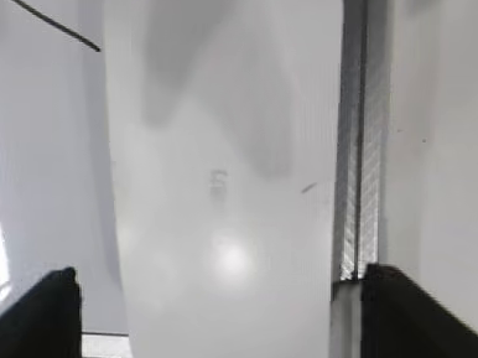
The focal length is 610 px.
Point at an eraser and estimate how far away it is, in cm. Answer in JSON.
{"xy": [221, 164], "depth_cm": 16.8}
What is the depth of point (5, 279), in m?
0.24
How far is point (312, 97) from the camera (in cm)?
15.9
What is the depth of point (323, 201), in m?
0.17
